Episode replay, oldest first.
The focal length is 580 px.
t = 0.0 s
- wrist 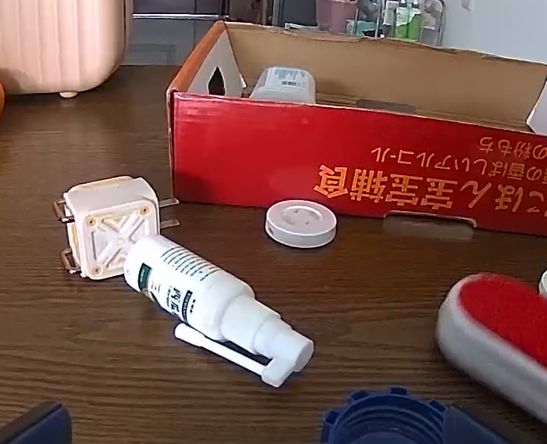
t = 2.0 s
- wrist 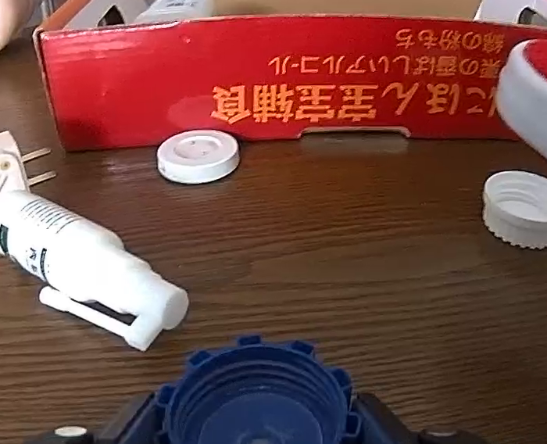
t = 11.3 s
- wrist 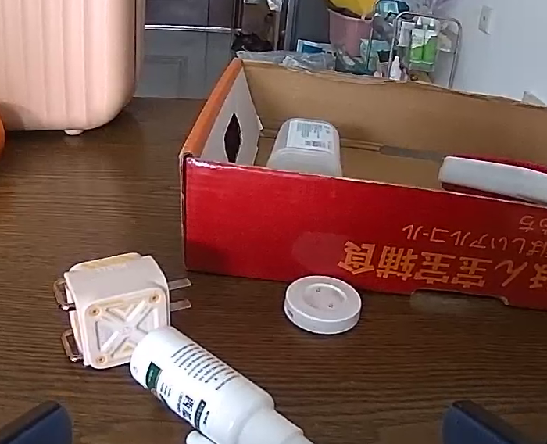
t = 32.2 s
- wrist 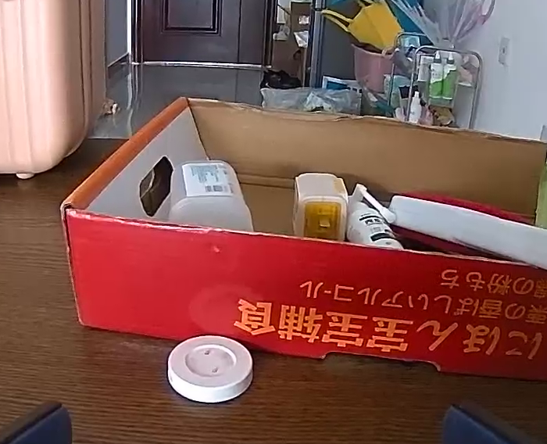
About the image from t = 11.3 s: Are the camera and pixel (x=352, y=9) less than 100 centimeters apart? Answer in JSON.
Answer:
{"estimate": false}
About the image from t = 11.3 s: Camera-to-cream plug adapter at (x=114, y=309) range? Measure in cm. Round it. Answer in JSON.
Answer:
{"estimate_cm": 24}
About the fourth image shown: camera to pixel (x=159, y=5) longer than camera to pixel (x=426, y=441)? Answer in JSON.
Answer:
{"estimate": true}
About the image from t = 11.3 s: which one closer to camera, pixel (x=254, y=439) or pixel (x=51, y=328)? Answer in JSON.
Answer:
{"estimate": "pixel (x=254, y=439)"}
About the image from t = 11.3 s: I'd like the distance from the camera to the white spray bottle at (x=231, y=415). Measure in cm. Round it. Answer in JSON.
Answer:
{"estimate_cm": 21}
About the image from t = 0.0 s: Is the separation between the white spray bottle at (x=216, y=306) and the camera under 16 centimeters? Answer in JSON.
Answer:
{"estimate": false}
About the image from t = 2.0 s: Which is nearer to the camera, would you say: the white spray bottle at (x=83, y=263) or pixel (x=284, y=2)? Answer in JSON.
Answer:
{"estimate": "white spray bottle at (x=83, y=263)"}
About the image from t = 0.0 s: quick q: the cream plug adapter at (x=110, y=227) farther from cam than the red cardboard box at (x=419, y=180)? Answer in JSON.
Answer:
{"estimate": false}
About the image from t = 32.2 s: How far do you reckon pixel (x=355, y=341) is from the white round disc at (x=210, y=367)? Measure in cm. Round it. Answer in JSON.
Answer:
{"estimate_cm": 7}
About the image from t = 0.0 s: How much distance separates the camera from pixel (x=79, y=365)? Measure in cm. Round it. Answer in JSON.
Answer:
{"estimate_cm": 23}
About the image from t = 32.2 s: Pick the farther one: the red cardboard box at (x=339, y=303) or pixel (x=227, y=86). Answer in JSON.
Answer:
{"estimate": "pixel (x=227, y=86)"}
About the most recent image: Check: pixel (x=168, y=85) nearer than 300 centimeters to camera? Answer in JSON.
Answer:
{"estimate": false}
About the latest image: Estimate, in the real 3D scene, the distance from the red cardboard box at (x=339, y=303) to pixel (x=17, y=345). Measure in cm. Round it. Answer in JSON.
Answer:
{"estimate_cm": 17}
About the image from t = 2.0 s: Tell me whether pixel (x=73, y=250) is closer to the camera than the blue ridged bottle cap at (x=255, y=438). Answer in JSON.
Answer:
{"estimate": false}
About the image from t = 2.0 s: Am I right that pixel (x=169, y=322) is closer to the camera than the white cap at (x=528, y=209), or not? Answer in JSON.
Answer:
{"estimate": true}
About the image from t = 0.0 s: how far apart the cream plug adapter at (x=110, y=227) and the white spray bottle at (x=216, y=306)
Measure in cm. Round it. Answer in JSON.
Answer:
{"estimate_cm": 7}
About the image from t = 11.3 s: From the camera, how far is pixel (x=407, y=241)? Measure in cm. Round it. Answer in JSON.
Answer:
{"estimate_cm": 31}
